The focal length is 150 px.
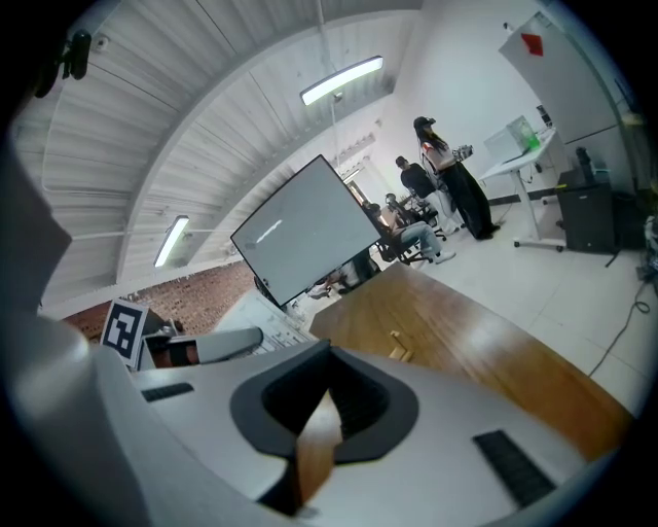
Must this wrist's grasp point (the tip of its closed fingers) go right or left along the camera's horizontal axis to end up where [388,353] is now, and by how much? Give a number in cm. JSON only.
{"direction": "right", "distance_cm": 15.6}

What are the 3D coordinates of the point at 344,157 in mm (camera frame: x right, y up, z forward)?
(468, 3017, 4021)

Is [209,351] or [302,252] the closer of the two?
[209,351]

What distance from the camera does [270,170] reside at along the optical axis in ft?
8.17

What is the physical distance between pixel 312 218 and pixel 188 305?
344.7 centimetres

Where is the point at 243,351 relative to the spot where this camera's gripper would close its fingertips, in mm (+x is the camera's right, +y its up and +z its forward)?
(-92, -51, 45)

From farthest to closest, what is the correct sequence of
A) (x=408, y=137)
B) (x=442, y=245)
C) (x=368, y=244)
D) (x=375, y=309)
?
(x=408, y=137)
(x=442, y=245)
(x=368, y=244)
(x=375, y=309)

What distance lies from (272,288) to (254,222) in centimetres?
67.9

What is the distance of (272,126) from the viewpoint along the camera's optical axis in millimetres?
1820

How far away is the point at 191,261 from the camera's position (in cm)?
309.6

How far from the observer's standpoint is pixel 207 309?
9.721 feet

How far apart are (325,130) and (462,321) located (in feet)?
10.58

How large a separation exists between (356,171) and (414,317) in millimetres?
5111

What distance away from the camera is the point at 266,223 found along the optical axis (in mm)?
1376

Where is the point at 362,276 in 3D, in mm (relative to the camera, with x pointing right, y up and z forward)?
(392, -171, 1782)

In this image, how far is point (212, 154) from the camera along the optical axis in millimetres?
1576

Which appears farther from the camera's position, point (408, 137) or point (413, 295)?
point (408, 137)

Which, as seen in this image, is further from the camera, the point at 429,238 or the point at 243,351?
the point at 429,238

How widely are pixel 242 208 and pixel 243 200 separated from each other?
0.72 meters

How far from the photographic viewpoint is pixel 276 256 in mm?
1437

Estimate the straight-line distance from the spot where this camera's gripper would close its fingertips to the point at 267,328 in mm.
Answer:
108

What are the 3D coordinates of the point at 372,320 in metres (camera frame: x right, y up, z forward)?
(0.154, -0.206, 0.514)

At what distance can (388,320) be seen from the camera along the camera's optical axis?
0.46 metres

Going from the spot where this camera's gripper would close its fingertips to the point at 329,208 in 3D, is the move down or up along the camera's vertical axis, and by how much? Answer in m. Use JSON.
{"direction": "up", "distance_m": 0.500}

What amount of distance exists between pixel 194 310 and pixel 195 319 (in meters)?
0.22

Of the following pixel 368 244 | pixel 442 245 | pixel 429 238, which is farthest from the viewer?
pixel 442 245

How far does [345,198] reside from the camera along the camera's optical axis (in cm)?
122.7
